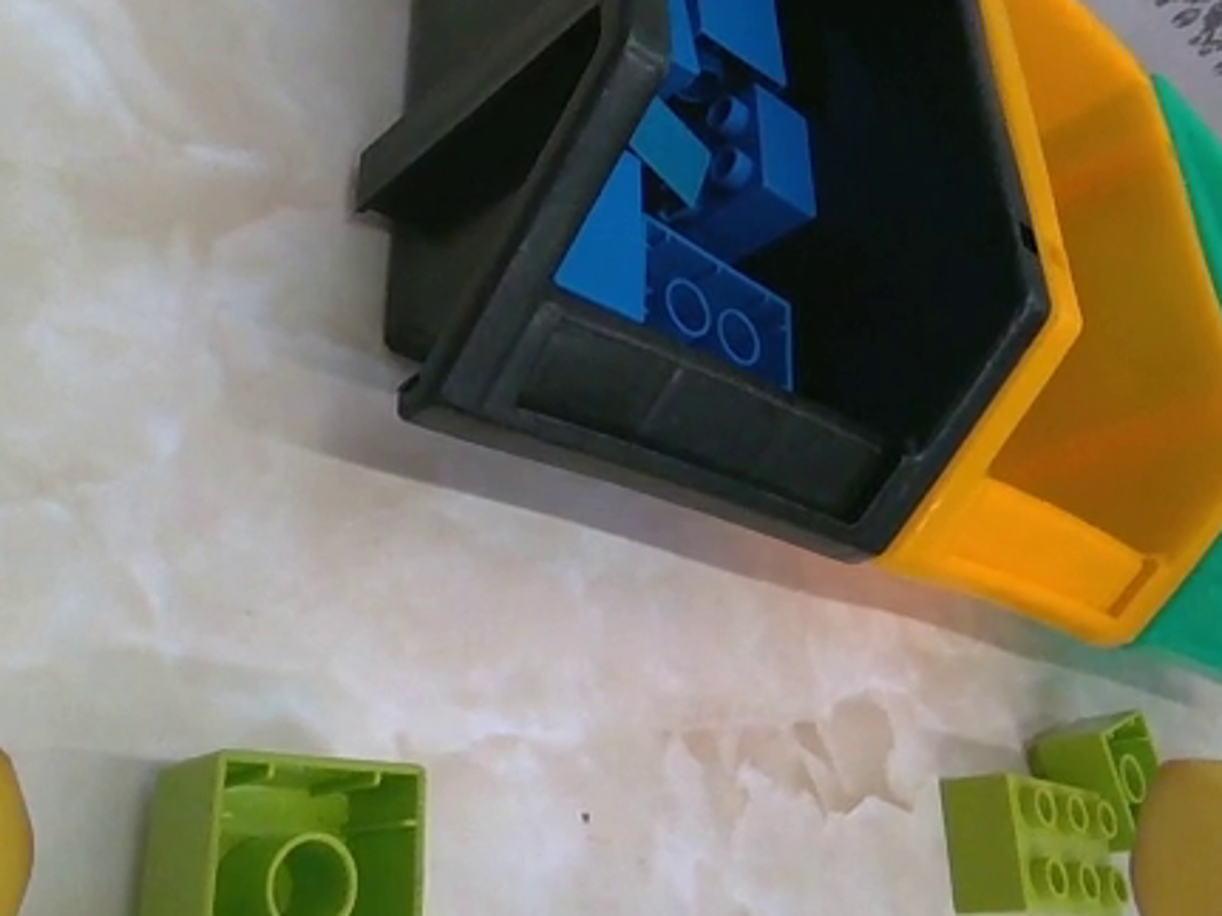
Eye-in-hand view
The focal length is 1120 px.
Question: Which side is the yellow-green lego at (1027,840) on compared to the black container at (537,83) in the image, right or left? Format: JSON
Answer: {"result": "right"}

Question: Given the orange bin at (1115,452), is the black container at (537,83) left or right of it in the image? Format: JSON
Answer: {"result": "left"}

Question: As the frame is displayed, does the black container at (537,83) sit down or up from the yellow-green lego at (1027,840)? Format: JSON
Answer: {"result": "up"}

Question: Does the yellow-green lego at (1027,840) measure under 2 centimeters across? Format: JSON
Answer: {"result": false}

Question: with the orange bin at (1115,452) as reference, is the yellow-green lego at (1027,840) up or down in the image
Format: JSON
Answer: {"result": "down"}

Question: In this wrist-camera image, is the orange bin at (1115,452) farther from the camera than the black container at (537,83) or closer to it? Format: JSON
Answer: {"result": "farther"}

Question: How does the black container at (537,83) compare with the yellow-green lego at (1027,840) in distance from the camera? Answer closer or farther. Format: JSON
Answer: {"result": "closer"}

